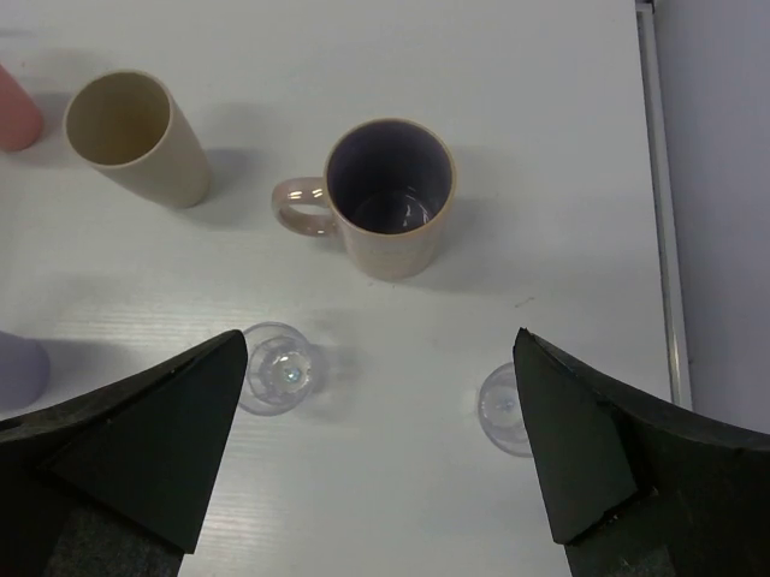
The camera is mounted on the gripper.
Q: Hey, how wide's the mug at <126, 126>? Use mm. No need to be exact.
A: 69
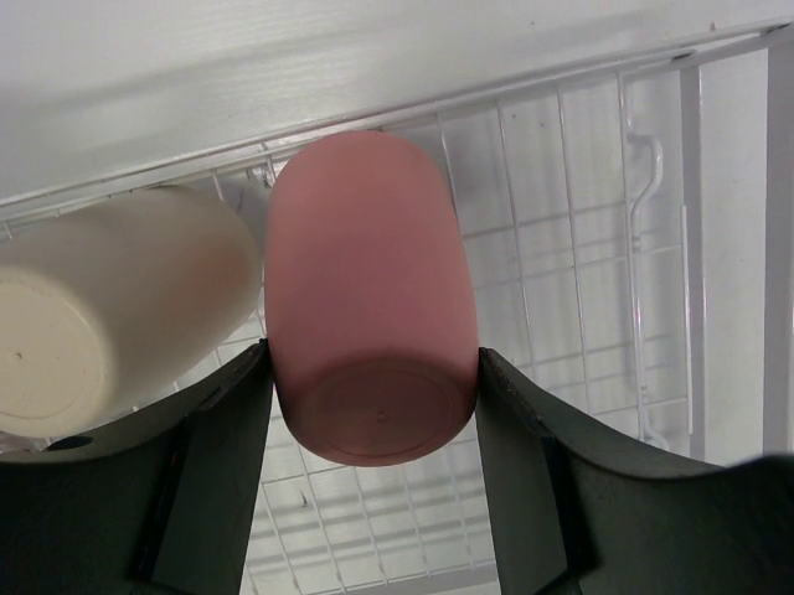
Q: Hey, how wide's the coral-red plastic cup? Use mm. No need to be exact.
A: 58
